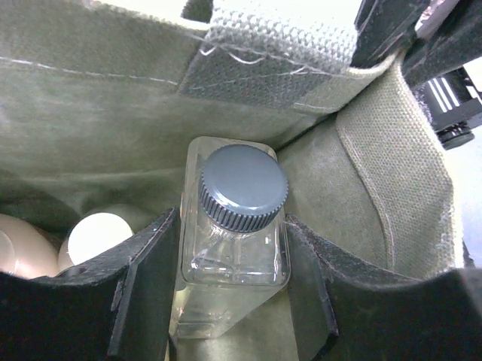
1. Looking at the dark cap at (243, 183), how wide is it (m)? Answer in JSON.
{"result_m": 0.034}
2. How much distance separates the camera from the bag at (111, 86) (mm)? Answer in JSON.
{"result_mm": 105}
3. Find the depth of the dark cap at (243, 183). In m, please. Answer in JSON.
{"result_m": 0.117}
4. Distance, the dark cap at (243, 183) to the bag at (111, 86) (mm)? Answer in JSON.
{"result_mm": 60}
